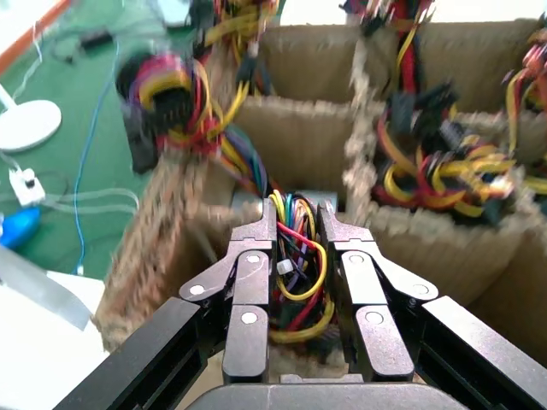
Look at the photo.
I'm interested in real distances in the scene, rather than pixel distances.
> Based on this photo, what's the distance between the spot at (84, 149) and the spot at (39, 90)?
around 0.75 meters
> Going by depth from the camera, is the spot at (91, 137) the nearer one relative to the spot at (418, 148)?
no
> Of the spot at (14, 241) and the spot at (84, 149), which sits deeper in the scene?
the spot at (84, 149)
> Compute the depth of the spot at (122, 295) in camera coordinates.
around 0.16 meters
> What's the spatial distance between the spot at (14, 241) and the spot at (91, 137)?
around 0.67 meters
